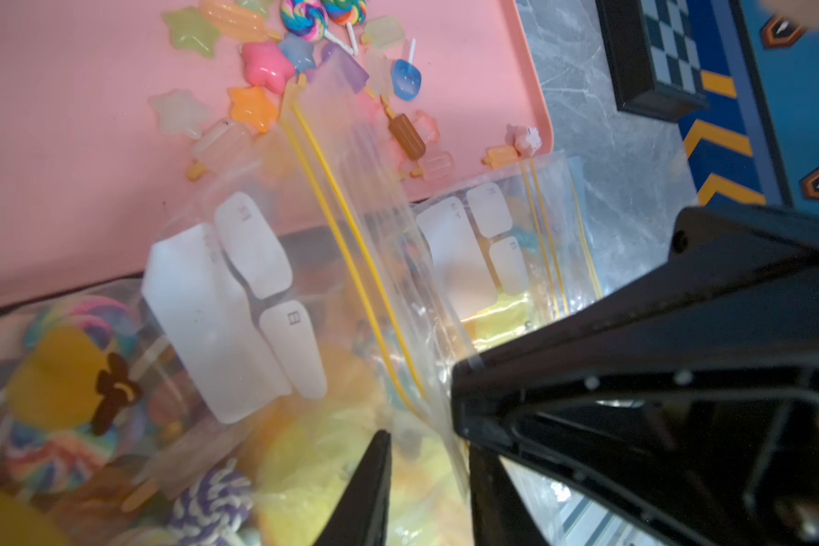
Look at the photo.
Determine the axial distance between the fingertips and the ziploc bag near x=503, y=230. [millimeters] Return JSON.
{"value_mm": 97}
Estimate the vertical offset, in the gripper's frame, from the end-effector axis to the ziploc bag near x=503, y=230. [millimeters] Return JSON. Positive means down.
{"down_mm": -30}
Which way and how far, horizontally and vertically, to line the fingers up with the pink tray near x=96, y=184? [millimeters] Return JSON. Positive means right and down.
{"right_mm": -137, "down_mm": -60}
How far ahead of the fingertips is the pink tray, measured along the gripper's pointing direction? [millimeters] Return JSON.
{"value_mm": 65}
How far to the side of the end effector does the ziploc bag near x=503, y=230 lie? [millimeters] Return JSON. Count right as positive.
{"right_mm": 39}
